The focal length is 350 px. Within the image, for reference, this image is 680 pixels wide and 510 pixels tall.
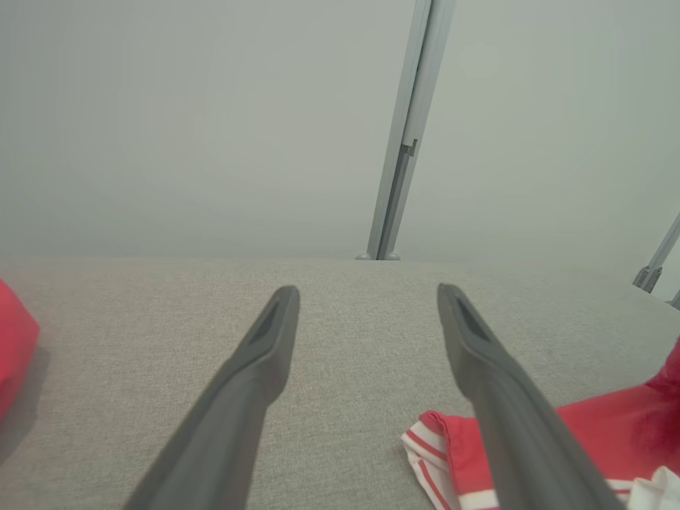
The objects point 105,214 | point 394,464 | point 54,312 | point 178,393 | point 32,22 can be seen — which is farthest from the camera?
point 105,214

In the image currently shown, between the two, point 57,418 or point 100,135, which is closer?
point 57,418

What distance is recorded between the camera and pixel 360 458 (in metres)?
0.201

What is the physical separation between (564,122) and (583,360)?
659mm

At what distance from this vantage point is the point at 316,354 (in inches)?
10.83

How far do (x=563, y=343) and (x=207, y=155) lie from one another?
59.5 cm

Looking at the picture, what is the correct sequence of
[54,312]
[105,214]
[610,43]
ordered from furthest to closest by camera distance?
[610,43] > [105,214] > [54,312]

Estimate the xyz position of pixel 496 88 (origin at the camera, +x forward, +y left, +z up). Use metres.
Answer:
(0.688, -0.316, 0.340)

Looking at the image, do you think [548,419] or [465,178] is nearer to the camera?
[548,419]

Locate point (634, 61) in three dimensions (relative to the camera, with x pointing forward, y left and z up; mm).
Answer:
(718, -662, 439)

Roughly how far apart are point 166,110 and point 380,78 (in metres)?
0.359

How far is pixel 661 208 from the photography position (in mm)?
937

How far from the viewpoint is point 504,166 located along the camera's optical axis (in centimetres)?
77.2

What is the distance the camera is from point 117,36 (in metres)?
0.518

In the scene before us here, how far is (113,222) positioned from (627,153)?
45.62 inches

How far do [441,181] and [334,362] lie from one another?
592mm

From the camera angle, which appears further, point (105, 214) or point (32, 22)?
point (105, 214)

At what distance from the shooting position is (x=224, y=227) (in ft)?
2.228

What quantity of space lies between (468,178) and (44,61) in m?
0.750

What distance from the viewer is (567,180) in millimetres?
823

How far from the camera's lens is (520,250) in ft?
2.927

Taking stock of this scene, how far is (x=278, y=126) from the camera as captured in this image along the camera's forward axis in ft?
2.051

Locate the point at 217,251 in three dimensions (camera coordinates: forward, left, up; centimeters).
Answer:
(69.5, 23.5, 0.7)
